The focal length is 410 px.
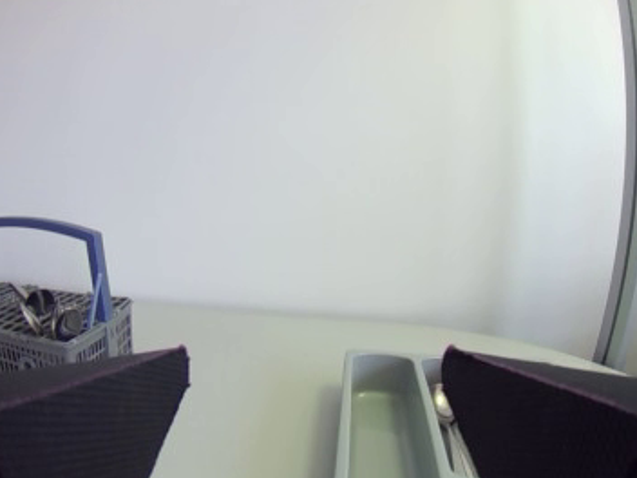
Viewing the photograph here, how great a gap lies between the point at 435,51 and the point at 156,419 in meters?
0.837

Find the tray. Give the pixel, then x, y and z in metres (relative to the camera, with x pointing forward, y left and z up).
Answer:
(380,446), at (0.385, -0.065, -0.214)

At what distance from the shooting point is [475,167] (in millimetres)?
784

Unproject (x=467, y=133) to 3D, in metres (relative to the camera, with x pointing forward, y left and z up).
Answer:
(0.774, -0.300, 0.215)

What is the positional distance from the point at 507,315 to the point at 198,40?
2.875 ft

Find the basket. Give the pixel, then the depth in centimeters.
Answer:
(29, 332), 30.4 centimeters

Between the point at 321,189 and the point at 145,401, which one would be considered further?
the point at 321,189

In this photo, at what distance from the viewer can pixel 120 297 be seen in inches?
16.95

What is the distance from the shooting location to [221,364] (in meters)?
0.559

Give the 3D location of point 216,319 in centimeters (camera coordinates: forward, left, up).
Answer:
(73.8, 19.0, -14.9)

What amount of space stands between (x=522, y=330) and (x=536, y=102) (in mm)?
505

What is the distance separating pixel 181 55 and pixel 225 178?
0.909ft

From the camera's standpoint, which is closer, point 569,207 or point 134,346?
point 134,346

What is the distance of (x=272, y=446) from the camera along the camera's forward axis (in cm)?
37.7

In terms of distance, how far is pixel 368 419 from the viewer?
43.7 cm

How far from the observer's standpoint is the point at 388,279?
81.4cm

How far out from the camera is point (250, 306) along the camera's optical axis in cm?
82.0

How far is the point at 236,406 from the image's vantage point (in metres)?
0.449
